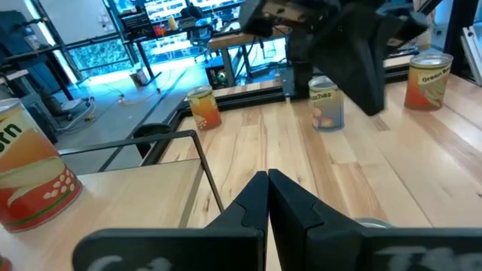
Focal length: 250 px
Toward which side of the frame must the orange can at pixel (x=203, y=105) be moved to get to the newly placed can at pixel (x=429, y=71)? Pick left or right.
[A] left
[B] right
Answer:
B
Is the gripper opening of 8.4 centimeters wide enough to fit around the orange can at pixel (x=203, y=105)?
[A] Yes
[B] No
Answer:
A
